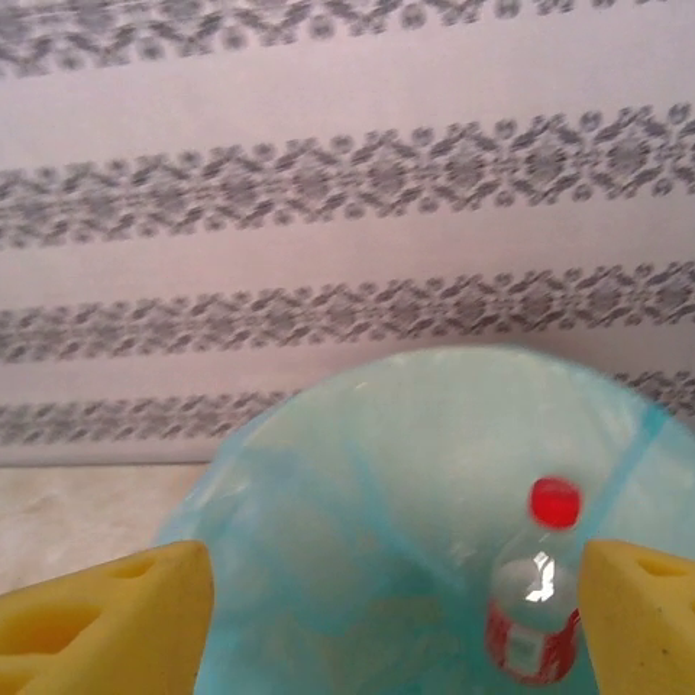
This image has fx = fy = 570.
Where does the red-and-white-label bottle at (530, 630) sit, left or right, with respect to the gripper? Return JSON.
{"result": "right"}
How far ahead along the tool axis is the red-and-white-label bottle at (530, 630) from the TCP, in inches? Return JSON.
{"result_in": 6.6}
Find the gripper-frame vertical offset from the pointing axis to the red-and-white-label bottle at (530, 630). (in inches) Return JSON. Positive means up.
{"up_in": -9.0}
